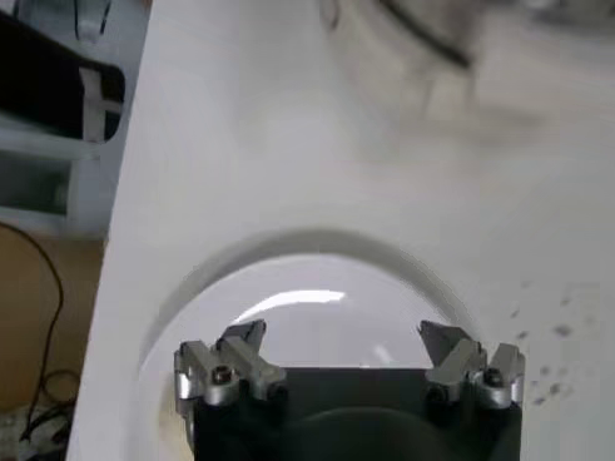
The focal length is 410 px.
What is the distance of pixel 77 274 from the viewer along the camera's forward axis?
1075mm

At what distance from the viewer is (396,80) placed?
32.3 centimetres

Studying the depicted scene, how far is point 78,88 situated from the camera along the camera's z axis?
84.9 cm

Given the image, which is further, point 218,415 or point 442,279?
point 442,279

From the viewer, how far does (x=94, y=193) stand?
35.50 inches

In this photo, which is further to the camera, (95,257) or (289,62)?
(95,257)

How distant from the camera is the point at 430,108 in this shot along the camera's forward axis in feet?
1.11

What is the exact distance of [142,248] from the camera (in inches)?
15.15

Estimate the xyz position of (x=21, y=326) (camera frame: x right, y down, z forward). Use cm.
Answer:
(-73.4, 24.7, 107.7)

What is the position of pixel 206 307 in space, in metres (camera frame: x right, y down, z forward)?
(-0.090, 0.068, 0.368)

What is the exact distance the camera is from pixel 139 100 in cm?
39.4

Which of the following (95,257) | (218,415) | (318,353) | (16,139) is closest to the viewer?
(218,415)

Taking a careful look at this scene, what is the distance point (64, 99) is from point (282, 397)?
891mm

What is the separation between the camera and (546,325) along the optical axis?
0.38 m

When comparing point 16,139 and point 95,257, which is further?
point 95,257

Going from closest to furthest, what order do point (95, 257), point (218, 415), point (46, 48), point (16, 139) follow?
point (218, 415), point (46, 48), point (16, 139), point (95, 257)

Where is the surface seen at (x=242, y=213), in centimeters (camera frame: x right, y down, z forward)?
(-6.0, -1.6, 38.7)

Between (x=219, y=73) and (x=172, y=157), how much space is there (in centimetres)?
9.3

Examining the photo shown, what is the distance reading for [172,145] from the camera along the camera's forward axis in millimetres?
391

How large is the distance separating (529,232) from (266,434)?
0.35 m

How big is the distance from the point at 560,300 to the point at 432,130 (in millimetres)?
206

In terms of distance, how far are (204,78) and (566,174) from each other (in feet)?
1.20

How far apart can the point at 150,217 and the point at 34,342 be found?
934mm
